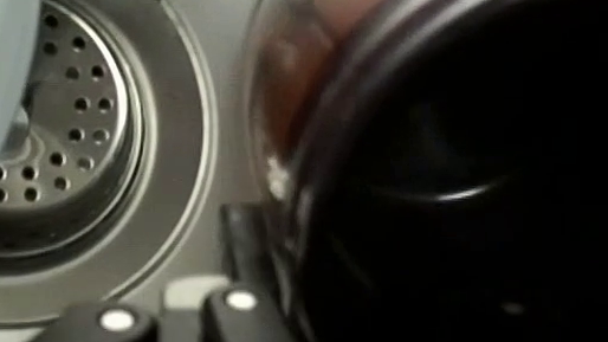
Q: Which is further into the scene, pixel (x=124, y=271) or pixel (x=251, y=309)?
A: pixel (x=124, y=271)
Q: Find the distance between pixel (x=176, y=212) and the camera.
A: 24.4 cm
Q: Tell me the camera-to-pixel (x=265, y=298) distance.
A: 13.1 cm
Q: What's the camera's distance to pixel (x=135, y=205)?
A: 24.3 cm
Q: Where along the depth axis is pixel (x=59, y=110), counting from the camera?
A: 23.2 cm
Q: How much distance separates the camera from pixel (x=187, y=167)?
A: 24.1 cm
